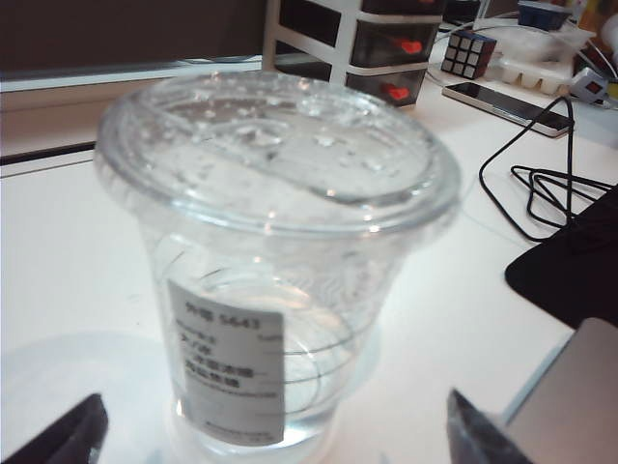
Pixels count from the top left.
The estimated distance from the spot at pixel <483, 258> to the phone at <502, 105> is 357 mm.
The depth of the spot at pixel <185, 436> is 167 mm.
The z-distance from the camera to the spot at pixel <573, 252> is 312 mm.
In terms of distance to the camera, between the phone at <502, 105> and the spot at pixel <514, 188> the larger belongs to the phone at <502, 105>.
